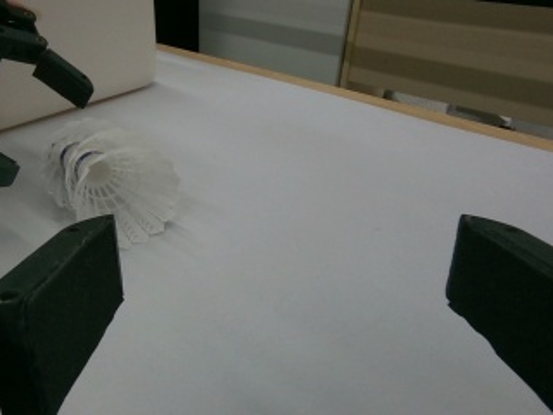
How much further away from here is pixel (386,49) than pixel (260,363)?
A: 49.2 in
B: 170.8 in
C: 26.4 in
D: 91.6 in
A

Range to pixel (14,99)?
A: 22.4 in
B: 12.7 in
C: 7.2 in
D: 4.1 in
B

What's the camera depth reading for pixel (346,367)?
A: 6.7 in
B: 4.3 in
A

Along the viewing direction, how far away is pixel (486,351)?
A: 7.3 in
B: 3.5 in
A

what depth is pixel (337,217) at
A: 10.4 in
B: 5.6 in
A

